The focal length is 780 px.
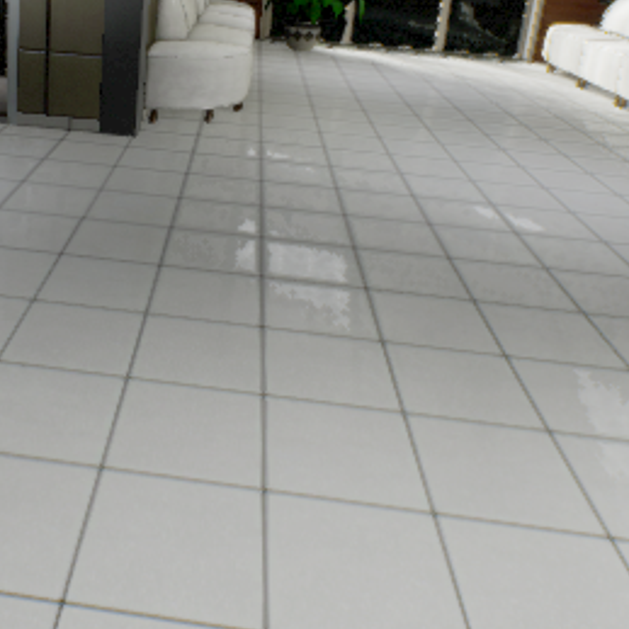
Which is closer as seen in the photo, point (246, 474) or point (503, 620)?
point (503, 620)

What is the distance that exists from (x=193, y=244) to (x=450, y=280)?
4.30 feet

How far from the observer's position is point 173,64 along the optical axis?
19.4 ft

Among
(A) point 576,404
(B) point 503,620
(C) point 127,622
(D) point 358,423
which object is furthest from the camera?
(A) point 576,404

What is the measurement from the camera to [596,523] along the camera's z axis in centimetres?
271

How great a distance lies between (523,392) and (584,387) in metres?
0.27

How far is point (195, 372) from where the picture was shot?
3.03 m

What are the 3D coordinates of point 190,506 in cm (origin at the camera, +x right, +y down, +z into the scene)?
(-38, 53, 242)

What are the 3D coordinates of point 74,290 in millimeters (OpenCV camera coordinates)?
(-1090, -111, 3435)

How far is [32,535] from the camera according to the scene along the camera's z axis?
7.20ft

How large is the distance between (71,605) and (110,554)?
0.19 m

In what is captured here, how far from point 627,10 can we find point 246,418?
951 cm

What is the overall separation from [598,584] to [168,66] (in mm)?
4726

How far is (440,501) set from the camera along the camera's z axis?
8.71 feet

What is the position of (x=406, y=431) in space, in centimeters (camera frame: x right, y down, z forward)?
(28, 36, 295)

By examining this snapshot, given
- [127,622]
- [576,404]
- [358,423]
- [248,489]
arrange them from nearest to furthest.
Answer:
[127,622] → [248,489] → [358,423] → [576,404]

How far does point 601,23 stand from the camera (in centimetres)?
1077

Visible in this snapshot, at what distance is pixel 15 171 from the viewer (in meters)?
4.70

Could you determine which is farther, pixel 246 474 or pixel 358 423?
pixel 358 423

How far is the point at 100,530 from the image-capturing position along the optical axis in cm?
226

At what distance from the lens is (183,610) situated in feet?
6.90

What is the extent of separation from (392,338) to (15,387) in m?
1.58

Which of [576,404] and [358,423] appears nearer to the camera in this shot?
[358,423]
